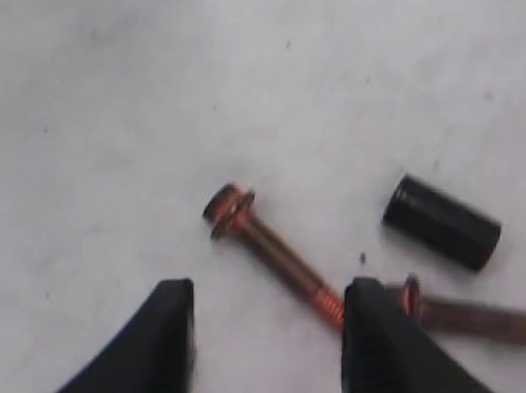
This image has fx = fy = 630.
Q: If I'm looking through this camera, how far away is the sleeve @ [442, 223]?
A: The depth is 20.0cm.
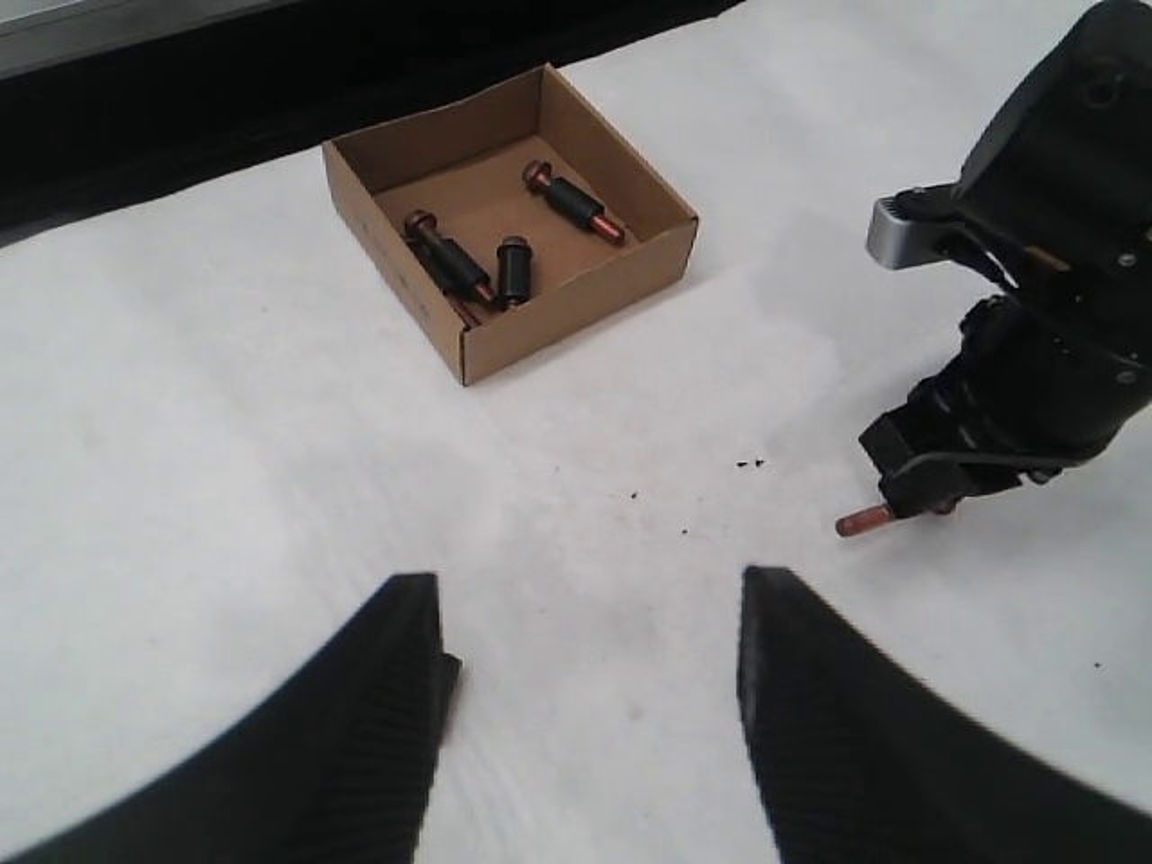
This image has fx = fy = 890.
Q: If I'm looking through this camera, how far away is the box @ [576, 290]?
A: The depth is 45.2cm.
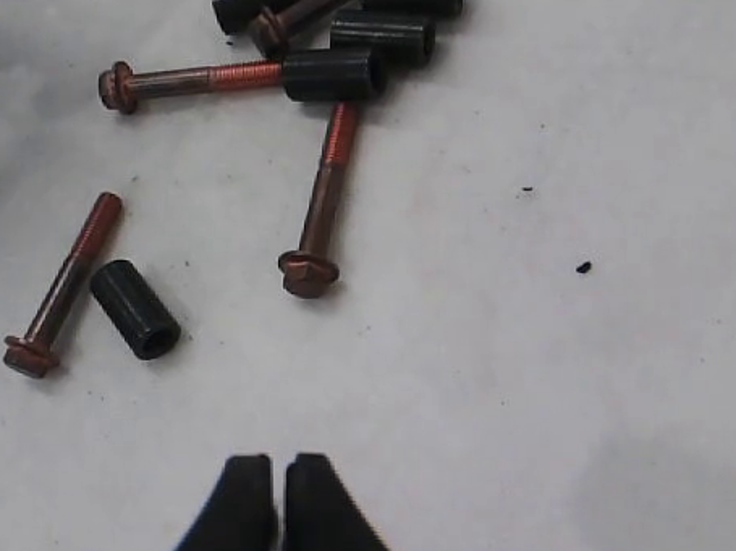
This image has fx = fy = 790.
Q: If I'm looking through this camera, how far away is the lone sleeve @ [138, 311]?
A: The depth is 26.1cm.
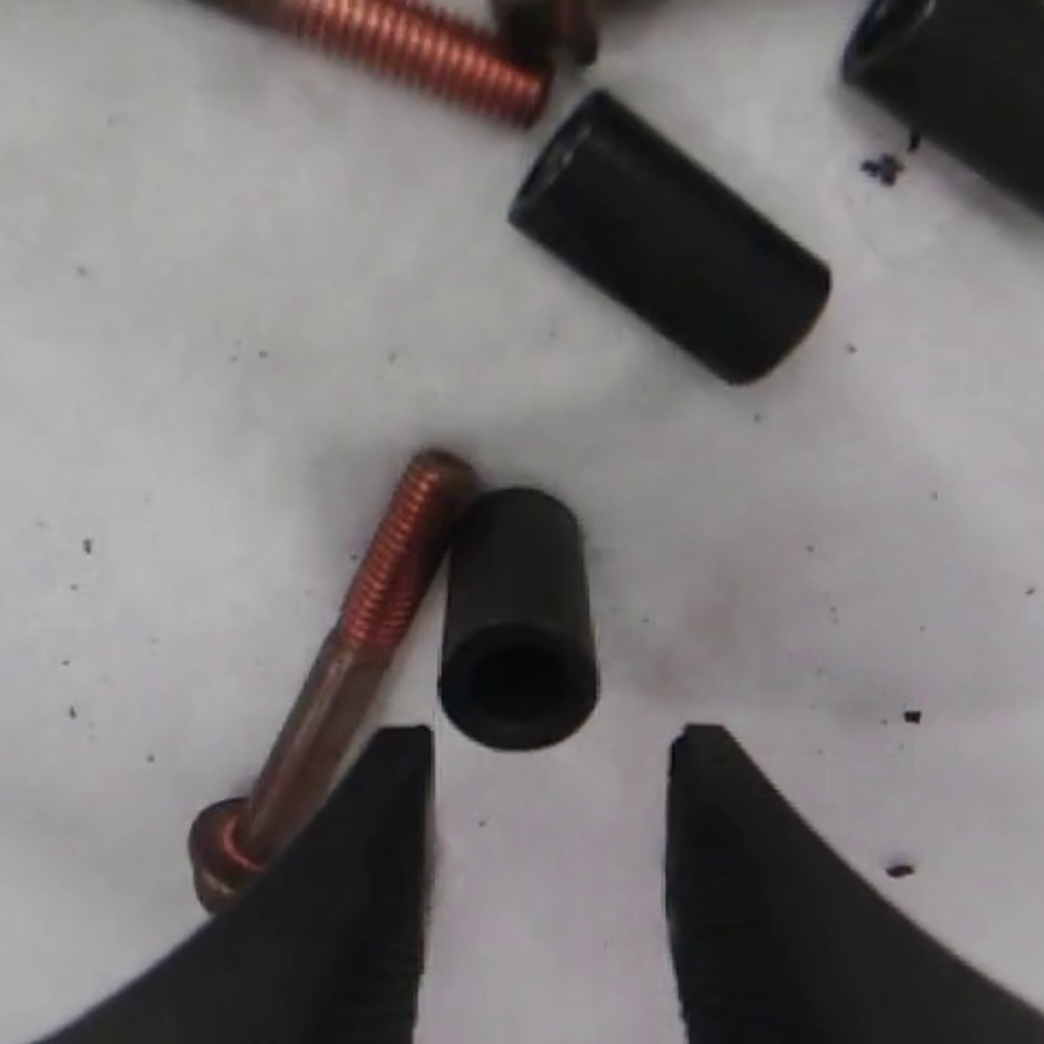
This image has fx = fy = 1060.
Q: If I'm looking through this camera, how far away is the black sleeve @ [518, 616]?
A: The depth is 11.5cm.
